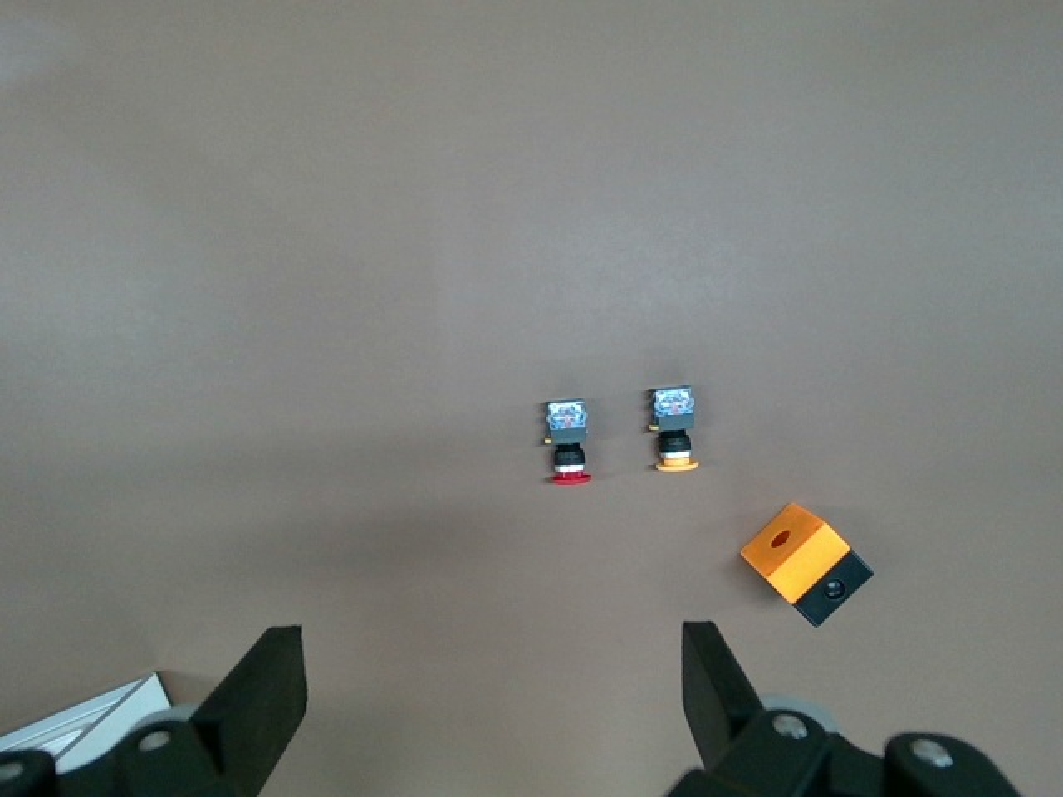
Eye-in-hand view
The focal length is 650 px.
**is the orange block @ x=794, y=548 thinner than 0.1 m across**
Yes

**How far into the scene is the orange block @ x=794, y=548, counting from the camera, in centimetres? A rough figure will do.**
56

